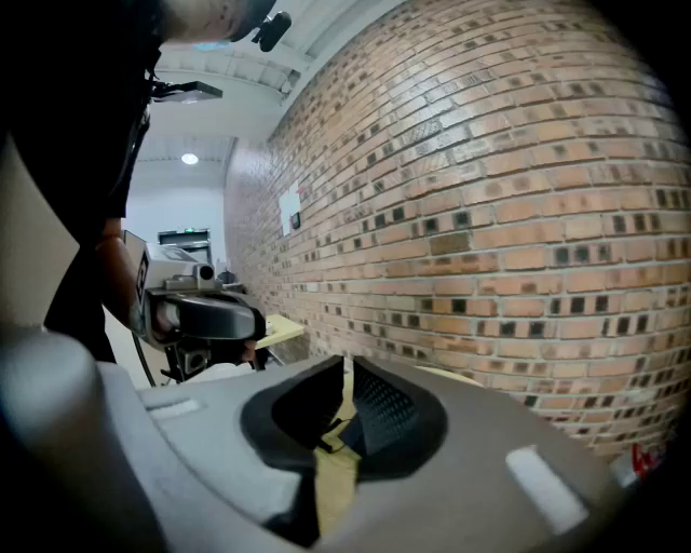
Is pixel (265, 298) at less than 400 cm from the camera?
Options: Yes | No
Yes
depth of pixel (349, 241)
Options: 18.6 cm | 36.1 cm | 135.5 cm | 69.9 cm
69.9 cm
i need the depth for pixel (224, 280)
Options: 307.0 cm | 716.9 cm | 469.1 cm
307.0 cm
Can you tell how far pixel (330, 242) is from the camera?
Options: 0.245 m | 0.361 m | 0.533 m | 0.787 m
0.787 m
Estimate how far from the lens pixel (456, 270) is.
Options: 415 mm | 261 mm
415 mm
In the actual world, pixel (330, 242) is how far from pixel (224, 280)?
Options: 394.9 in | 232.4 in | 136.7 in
136.7 in
